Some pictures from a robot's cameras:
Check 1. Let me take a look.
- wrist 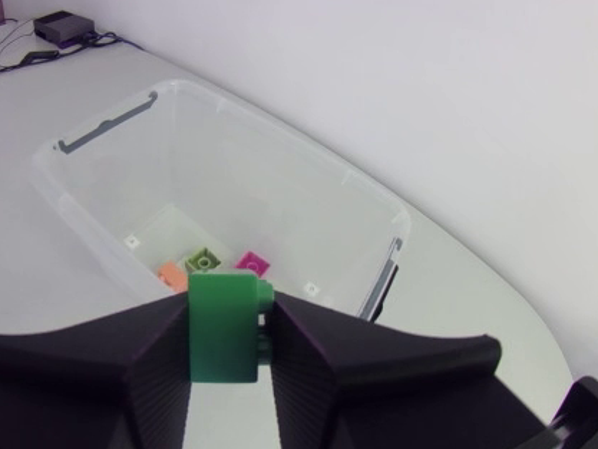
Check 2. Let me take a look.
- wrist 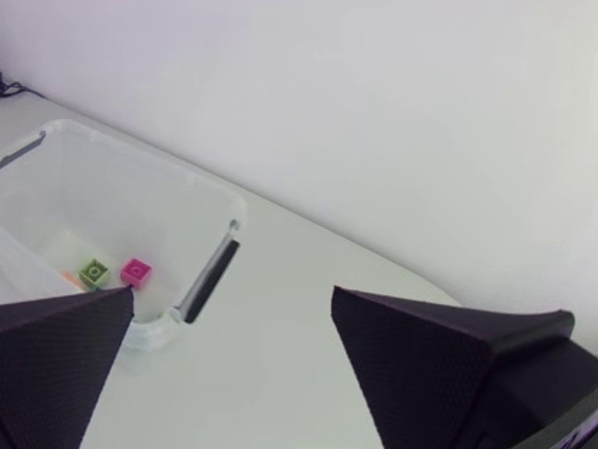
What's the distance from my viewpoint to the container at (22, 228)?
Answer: About 31.1 cm
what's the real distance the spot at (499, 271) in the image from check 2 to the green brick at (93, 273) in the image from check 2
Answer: About 74.4 cm
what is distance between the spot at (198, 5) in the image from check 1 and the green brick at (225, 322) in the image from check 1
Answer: About 68.2 cm
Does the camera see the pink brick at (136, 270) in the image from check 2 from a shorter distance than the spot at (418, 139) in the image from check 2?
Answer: Yep
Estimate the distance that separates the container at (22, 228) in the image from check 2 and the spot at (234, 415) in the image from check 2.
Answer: About 35.9 cm
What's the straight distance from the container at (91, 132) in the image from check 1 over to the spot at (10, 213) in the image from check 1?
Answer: About 24.0 cm
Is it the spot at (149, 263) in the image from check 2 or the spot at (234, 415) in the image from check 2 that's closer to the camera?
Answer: The spot at (234, 415) in the image from check 2
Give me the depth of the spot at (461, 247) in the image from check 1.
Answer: About 53.9 cm
